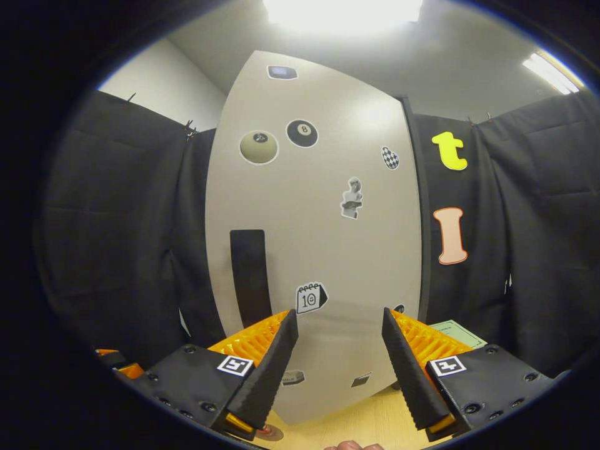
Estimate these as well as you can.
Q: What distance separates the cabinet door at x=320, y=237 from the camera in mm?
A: The distance between the lens and the cabinet door at x=320, y=237 is 231 millimetres.
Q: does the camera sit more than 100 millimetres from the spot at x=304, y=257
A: Yes.
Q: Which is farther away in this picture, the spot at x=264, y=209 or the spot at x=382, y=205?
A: In this photo, of the spot at x=264, y=209 and the spot at x=382, y=205, the more distant one is the spot at x=382, y=205.
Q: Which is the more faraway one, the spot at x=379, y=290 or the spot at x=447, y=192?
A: Comparing how far the spot at x=379, y=290 and the spot at x=447, y=192 are from the camera, the farther is the spot at x=447, y=192.
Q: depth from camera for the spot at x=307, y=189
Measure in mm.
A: Seen from the camera, the spot at x=307, y=189 lies at a depth of 226 millimetres.
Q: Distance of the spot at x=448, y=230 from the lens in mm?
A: The spot at x=448, y=230 sits 752 millimetres from the camera.
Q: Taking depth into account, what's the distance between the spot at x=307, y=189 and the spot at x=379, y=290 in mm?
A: In the real scene, the spot at x=307, y=189 and the spot at x=379, y=290 are separated by 202 millimetres, point to point.
